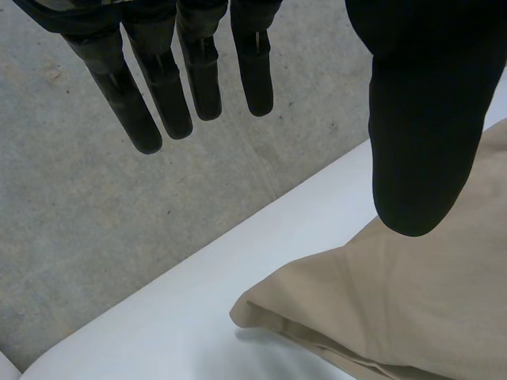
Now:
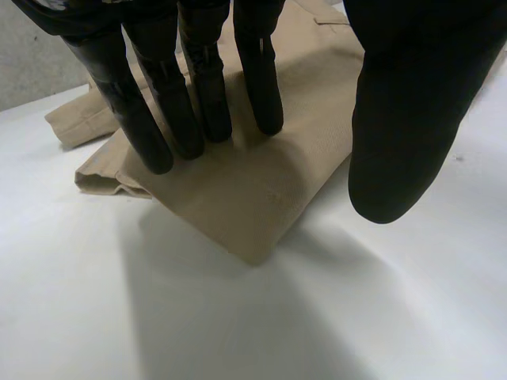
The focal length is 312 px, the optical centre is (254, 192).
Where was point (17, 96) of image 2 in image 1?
[154, 270]
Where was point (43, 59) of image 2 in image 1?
[175, 228]
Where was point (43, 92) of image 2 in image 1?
[176, 259]
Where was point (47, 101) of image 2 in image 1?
[183, 269]
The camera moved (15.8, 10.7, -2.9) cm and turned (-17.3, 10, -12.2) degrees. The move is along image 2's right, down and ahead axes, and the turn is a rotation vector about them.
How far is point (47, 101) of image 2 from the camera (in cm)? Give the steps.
Same point in image 1: (183, 269)
Lens distortion: small
Without the rotation = (183, 269) rotated by (17.3, -10, 12.2) degrees = (120, 152)
Disparity in x = 120 − 47 = 73 px
Pixels from centre = 120 − 254 = -134 px
Depth = (focal length × move right − pixels from centre × move ahead) ÷ disparity = (312 × 15.8 − (-134) × (-2.9)) ÷ 73 = (4929.6 − 388.6) ÷ 73 = 4541 ÷ 73 = 62.2 cm
